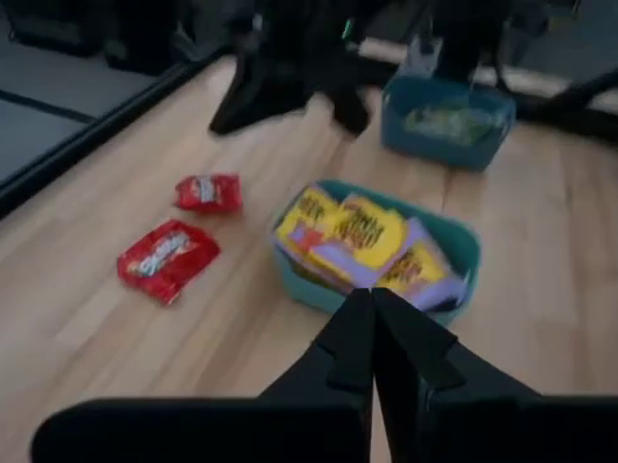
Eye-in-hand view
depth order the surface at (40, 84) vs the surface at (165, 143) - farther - the surface at (40, 84)
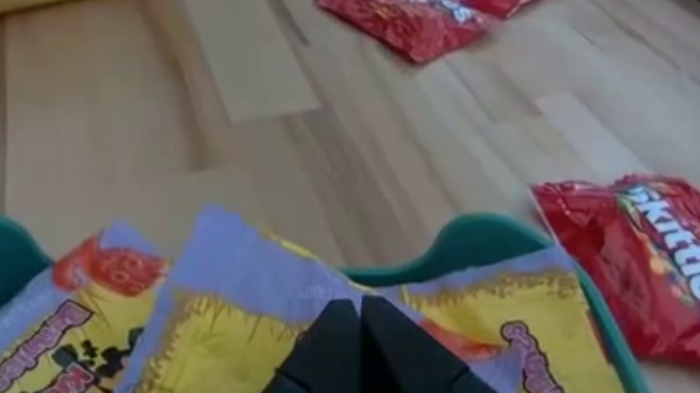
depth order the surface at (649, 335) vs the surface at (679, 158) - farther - the surface at (679, 158)
